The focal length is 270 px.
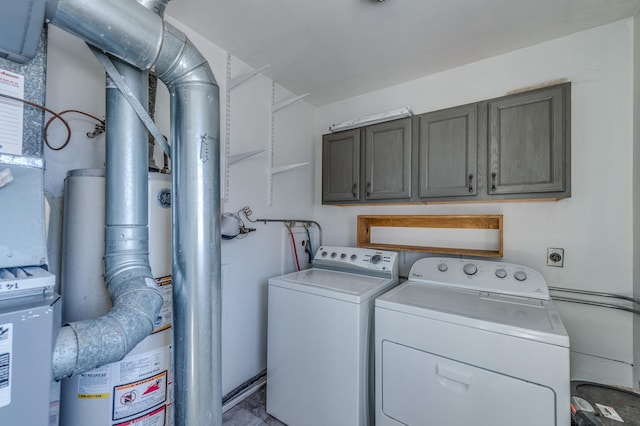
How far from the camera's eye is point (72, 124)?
124 cm

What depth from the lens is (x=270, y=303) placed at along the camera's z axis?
1867 millimetres

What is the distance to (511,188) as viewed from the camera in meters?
1.64

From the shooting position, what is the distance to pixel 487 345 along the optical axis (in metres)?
1.20

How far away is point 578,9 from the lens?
1466mm

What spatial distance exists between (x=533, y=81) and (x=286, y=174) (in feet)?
6.32

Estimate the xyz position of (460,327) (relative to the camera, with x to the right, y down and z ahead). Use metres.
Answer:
(0.66, 0.54, 1.26)

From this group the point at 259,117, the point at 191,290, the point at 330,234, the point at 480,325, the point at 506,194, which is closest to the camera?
the point at 191,290

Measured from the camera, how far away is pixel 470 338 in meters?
1.24

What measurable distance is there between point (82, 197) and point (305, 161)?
1.94m

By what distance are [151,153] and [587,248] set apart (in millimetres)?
2515

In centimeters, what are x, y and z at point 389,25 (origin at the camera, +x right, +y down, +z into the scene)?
(42, -112, 162)

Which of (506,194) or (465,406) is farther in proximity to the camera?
(506,194)

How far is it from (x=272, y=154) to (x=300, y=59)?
75cm

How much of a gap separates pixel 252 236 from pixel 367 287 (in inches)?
38.0

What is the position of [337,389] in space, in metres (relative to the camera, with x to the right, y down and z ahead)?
(0.10, 1.01, 1.54)

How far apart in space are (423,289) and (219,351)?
125cm

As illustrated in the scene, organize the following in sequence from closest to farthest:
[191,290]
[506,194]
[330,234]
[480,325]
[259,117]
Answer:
1. [191,290]
2. [480,325]
3. [506,194]
4. [259,117]
5. [330,234]

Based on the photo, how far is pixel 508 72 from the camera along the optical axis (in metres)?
1.89

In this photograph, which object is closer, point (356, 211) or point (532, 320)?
point (532, 320)

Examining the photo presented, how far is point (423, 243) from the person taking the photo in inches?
87.3

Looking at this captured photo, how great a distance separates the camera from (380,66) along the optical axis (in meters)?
2.06

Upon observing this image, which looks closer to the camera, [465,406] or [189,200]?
[189,200]
